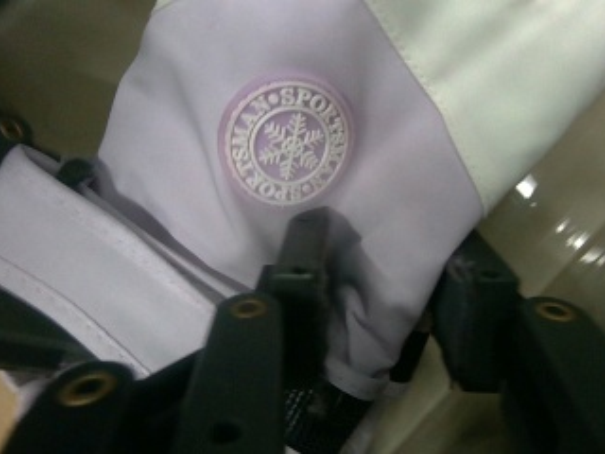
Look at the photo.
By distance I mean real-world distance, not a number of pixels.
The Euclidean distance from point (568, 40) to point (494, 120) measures nineteen millimetres.
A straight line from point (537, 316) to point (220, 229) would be sixty-three millimetres long.
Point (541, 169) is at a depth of one hundred forty-nine millimetres.
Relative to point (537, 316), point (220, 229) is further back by twenty-four millimetres.
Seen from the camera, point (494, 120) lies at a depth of seventy-nine millimetres.
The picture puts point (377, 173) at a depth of eighty-seven millimetres.
